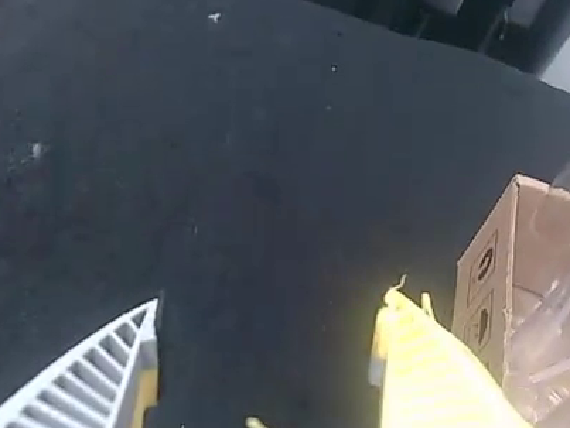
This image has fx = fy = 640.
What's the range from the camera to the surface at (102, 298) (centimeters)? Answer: Depth: 28.4 centimeters.
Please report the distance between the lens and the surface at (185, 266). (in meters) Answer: About 0.309 meters.
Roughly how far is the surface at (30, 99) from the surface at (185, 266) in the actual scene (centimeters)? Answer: Roughly 14.7 centimeters.
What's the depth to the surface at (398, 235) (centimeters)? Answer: Roughly 36.3 centimeters from the viewpoint.
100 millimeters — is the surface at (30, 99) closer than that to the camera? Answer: no
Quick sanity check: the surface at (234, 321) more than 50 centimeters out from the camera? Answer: no
